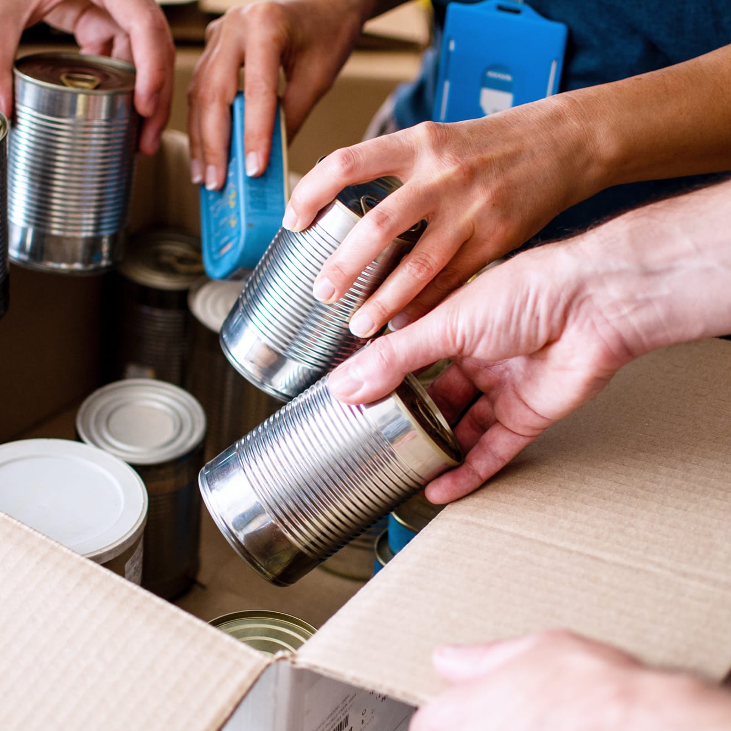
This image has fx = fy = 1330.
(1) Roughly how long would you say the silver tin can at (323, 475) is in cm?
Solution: around 10.2 centimeters
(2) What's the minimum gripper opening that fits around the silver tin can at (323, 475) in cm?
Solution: around 6.1 centimeters
